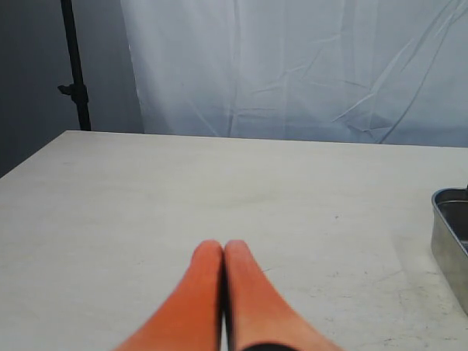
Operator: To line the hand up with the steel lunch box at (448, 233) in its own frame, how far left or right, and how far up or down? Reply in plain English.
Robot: Go 20.9 centimetres right and 10.7 centimetres down.
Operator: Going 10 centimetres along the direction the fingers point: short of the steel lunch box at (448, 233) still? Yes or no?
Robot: Yes
